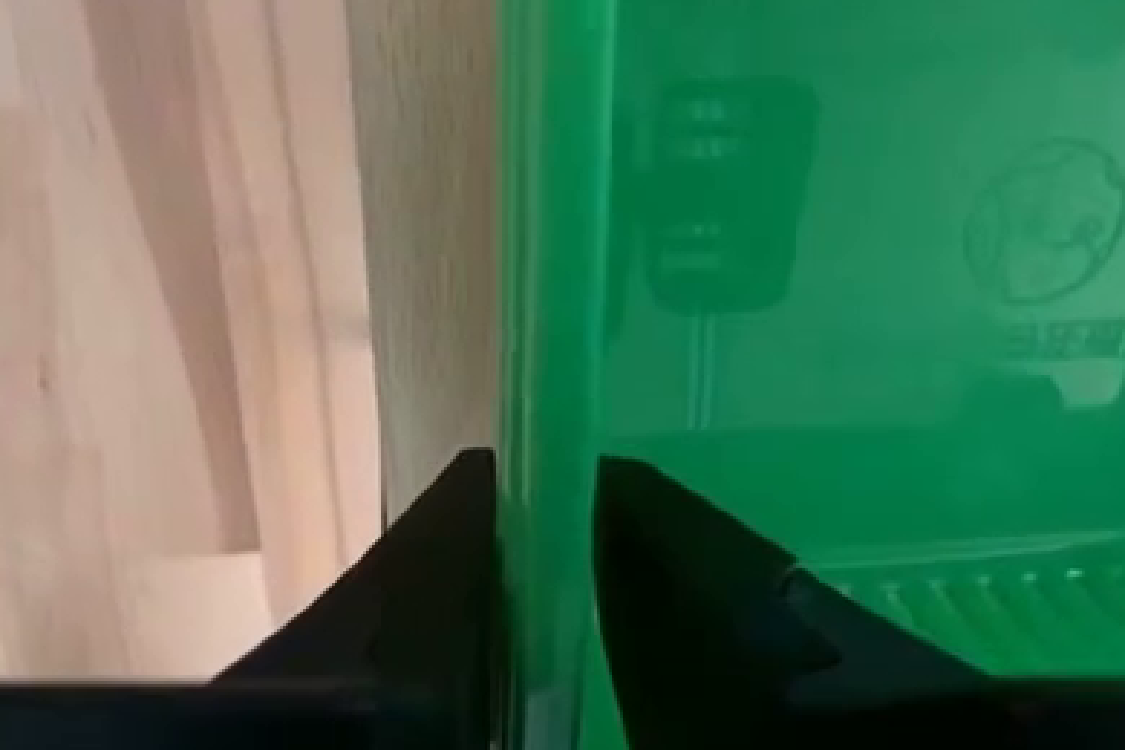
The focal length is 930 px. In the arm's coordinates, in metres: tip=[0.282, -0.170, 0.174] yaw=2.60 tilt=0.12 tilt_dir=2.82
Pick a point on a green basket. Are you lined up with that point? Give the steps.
Green basket: pixel (950, 53)
Going straight down, the gripper lands at: (431, 185)
Gap right in the image ≈ 0.089 m
Gap up in the image ≈ 0.044 m
Image right, in the arm's axes = (cos(yaw), sin(yaw)) = (cos(2.60), sin(2.60)) = (-0.857, 0.516)
Image up, in the arm's axes = (-sin(yaw), cos(yaw)) = (-0.516, -0.857)
Move = gap right * image right + gap up * image up = 0.089 * (-0.857, 0.516) + 0.044 * (-0.516, -0.857) = (-0.099, 0.008) m
New position = tip + move = (0.282, -0.170) + (-0.099, 0.008) = (0.183, -0.162) m
Distance to move = sqrt((-0.099)^2 + 0.008^2) = 0.099 m
Lined up (within 0.02 m)? 0.099 >= 0.02, so no
